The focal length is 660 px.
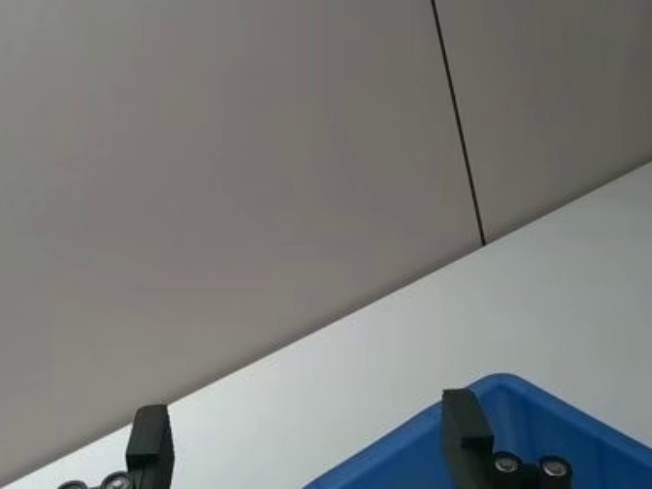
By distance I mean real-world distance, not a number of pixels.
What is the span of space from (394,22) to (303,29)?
0.093m

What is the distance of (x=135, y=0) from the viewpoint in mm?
488

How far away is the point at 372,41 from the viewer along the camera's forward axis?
0.595 m

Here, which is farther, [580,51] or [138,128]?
[580,51]

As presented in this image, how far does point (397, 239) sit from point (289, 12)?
0.244 m

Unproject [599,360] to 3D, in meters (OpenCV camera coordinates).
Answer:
(0.182, 0.077, 0.465)

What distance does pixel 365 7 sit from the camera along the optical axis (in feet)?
1.914

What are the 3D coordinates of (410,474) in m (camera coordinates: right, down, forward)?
(0.043, 0.117, 0.349)

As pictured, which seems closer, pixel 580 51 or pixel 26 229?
pixel 26 229

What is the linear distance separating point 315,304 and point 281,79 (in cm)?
21.3

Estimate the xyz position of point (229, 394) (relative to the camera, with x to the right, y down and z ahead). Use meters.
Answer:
(-0.080, 0.122, 0.543)

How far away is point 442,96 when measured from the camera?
64.9 cm

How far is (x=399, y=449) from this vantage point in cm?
34.2

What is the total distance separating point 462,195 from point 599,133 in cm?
18.7

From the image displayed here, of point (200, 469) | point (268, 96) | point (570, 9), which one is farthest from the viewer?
point (570, 9)

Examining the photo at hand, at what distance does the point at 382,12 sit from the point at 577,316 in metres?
0.306

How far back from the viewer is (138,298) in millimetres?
551

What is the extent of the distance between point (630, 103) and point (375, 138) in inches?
13.13

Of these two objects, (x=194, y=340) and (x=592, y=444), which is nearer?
(x=592, y=444)

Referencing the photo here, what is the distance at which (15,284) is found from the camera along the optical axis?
0.498m

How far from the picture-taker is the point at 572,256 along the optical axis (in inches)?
23.82

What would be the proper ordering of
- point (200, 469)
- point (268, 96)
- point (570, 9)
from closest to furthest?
1. point (200, 469)
2. point (268, 96)
3. point (570, 9)

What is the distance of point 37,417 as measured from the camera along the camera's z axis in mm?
532
